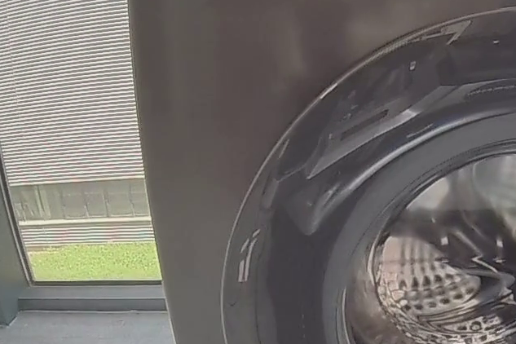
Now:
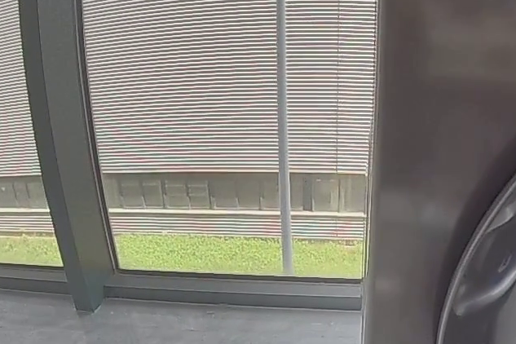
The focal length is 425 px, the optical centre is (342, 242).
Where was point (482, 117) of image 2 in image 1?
[239, 105]
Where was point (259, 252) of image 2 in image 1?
hidden
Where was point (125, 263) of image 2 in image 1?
[37, 275]
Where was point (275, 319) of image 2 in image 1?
hidden
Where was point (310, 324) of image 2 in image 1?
hidden
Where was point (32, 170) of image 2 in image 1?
out of view
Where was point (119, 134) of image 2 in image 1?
[23, 145]
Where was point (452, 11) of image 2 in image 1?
[195, 4]
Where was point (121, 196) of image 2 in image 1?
[28, 207]
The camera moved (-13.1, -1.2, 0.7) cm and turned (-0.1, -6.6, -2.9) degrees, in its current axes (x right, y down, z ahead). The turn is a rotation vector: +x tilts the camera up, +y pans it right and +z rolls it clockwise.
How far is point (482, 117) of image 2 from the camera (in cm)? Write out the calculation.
In image 1: (239, 105)
Lens distortion: too large to triangulate
Estimated depth ≈ 28.1 cm
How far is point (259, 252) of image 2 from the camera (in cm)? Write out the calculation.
In image 1: hidden, so can't triangulate
Estimated depth ≈ 121.7 cm
